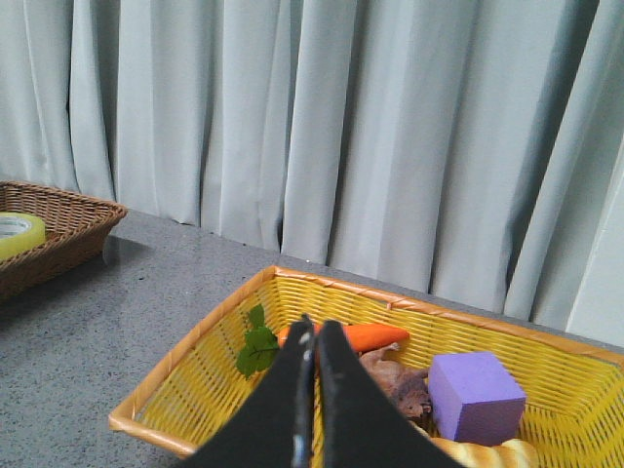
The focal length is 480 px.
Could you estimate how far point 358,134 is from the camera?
688 millimetres

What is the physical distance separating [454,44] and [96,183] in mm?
661

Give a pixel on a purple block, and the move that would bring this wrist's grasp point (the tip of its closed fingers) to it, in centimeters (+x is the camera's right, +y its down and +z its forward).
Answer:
[476,394], offset (13.3, 11.0, 28.3)

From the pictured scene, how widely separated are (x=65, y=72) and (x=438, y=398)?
2.617ft

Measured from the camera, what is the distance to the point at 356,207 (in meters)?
0.720

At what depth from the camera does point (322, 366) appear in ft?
0.303

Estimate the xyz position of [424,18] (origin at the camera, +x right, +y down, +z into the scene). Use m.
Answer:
(0.133, -0.252, 0.588)

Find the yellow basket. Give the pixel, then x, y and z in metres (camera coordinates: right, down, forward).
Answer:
[185, 370], at (-0.109, 0.123, 0.403)

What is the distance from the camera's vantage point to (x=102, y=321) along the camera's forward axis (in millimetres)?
542

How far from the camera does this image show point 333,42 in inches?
25.34

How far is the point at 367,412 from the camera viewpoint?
7.3 centimetres

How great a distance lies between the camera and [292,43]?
0.670 m

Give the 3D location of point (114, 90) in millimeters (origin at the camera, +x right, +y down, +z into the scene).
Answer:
(-344, -228, 820)

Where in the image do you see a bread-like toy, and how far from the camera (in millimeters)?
[487, 454], 365 millimeters

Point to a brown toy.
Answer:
(395,380)

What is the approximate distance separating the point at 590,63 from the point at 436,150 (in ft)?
0.649

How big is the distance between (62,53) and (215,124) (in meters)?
0.303

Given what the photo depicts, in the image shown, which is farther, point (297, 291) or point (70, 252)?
point (70, 252)

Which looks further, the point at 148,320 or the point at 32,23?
the point at 32,23

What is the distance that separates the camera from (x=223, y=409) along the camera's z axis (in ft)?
1.391

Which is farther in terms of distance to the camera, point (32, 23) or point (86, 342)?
point (32, 23)
